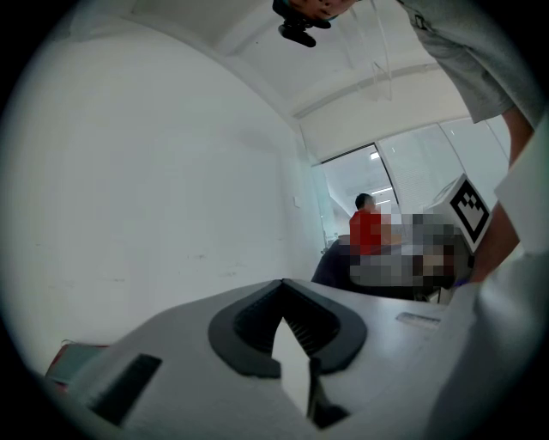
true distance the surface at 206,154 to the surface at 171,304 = 63.1 cm
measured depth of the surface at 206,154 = 53.8 cm
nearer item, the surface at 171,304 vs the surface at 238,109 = the surface at 171,304
